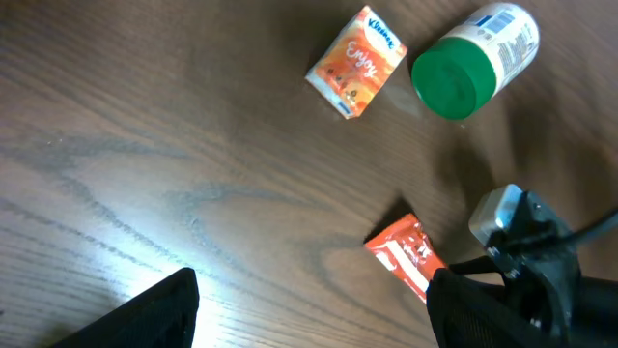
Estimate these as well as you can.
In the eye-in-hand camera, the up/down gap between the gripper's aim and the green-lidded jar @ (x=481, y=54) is five centimetres up.
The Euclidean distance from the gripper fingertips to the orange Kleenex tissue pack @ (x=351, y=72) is nineteen centimetres.
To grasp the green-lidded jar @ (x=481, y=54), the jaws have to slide right.
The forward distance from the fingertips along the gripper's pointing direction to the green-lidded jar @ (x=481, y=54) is eighteen centimetres.
